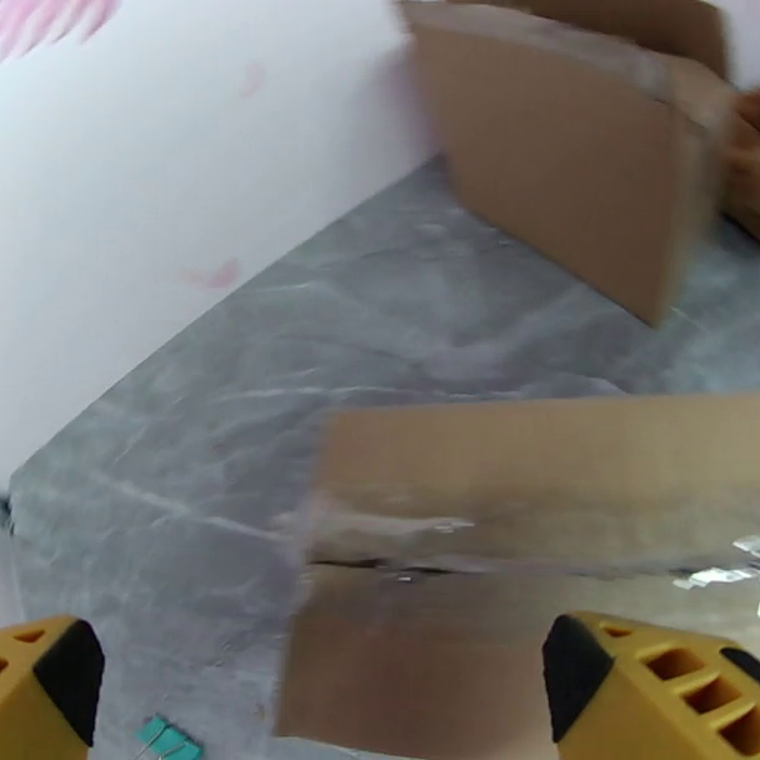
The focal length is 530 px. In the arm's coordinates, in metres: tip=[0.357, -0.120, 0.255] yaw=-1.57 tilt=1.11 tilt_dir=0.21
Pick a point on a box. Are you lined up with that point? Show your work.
Box: at (583, 138)
Where the gripper would land if lowered vertically: (428, 666)
Gap right in the image ≈ 0.135 m
Gap up in the image ≈ 0.275 m
Image right, in the arm's axes = (cos(yaw), sin(yaw)) = (cos(-1.57), sin(-1.57)) = (0.001, -1.000)
Image up, in the arm's axes = (-sin(yaw), cos(yaw)) = (1.000, 0.001)
Move = gap right * image right + gap up * image up = 0.135 * (0.001, -1.000) + 0.275 * (1.000, 0.001) = (0.275, -0.135) m
Goal = tip + move = (0.357, -0.120) + (0.275, -0.135) = (0.632, -0.255) m
Length of the move = sqrt(0.275^2 + (-0.135)^2) = 0.306 m
Lined up (within 0.02 m)? 0.306 >= 0.02, so no
